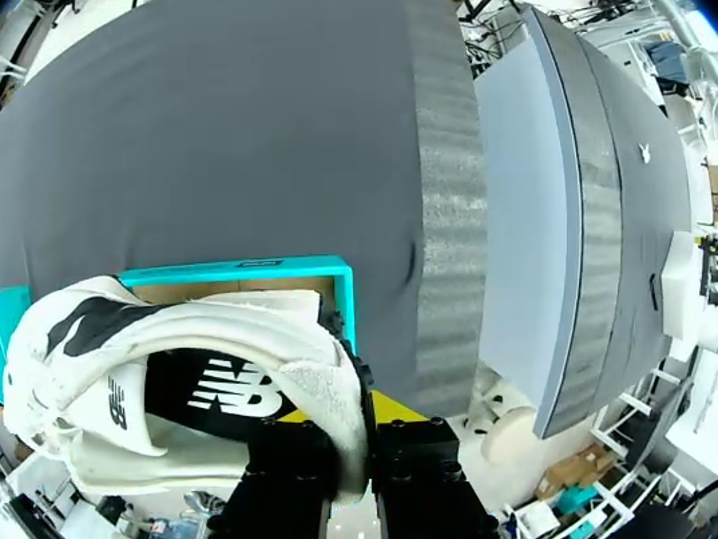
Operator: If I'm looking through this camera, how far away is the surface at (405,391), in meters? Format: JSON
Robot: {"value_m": 0.471}
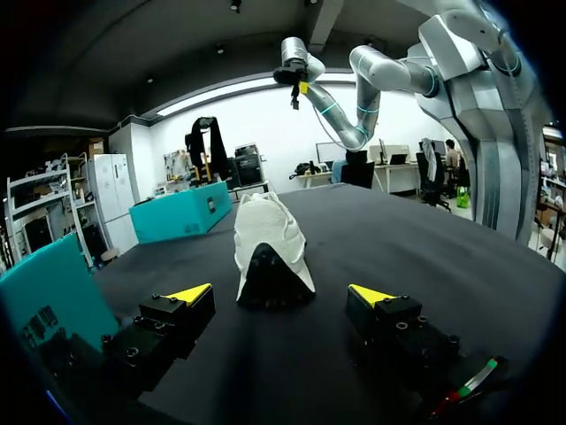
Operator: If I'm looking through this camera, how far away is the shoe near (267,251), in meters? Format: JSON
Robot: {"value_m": 0.165}
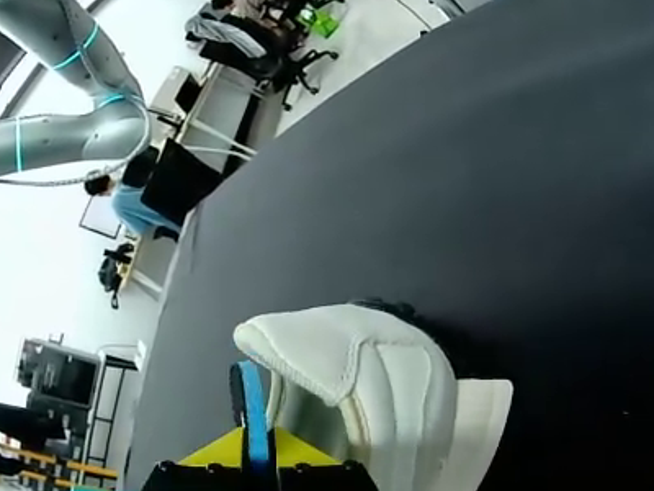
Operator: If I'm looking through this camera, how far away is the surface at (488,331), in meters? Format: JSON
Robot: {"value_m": 0.167}
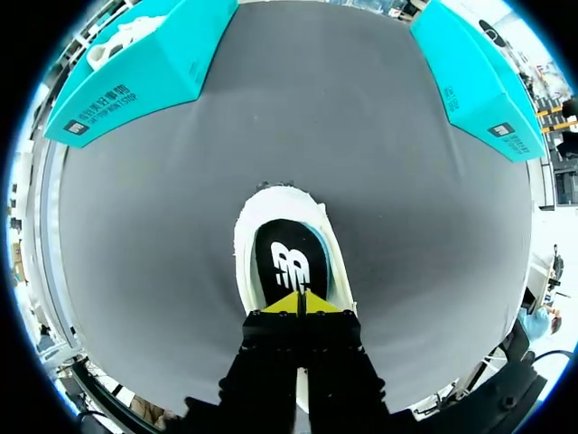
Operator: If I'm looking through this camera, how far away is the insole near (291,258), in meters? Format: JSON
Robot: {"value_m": 0.135}
